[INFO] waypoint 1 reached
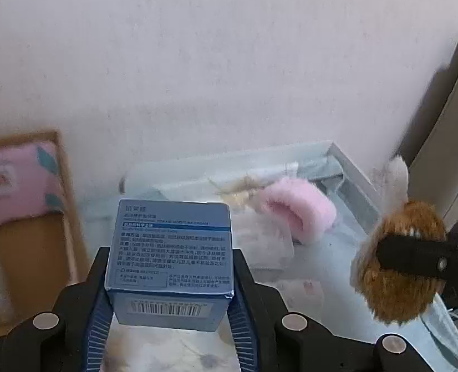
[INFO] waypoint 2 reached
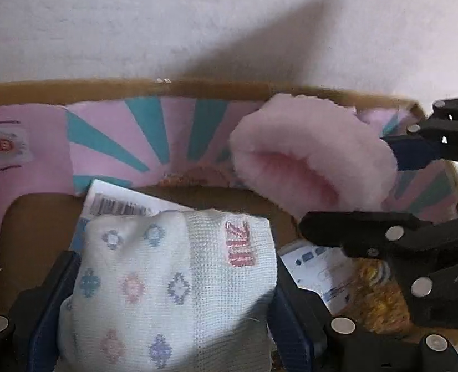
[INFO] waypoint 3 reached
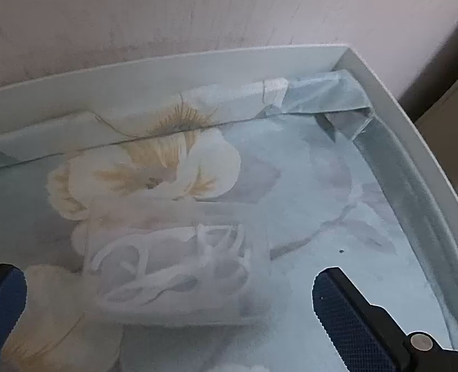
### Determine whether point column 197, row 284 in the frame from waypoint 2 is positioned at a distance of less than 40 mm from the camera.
no

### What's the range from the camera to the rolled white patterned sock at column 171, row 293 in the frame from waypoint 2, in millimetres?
82

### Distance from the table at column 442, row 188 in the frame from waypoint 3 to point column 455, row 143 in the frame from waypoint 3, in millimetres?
202

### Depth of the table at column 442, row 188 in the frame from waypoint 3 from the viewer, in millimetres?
156

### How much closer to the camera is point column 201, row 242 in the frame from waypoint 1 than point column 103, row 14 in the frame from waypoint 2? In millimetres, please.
34

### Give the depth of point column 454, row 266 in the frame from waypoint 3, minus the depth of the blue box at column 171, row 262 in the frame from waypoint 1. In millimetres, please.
52

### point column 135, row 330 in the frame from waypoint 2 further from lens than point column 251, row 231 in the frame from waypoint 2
no

